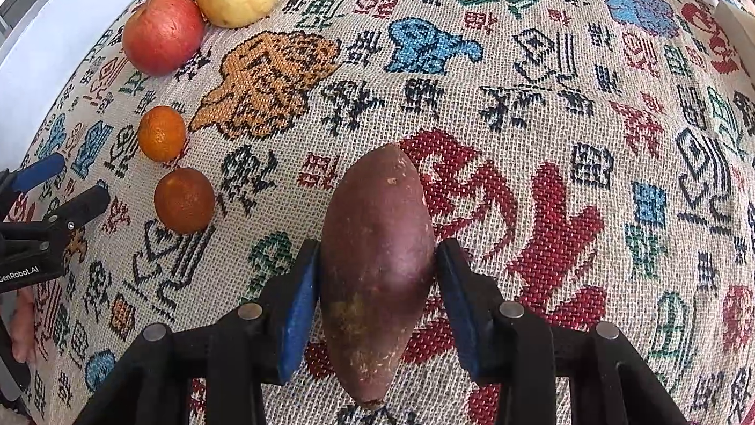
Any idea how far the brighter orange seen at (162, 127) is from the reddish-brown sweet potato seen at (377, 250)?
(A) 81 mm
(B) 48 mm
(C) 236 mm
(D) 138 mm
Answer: (D)
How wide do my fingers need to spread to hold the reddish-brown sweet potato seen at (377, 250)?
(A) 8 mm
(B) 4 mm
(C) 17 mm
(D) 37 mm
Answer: (D)
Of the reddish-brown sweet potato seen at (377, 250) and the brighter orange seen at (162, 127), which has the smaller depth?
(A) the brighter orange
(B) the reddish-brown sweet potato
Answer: (B)
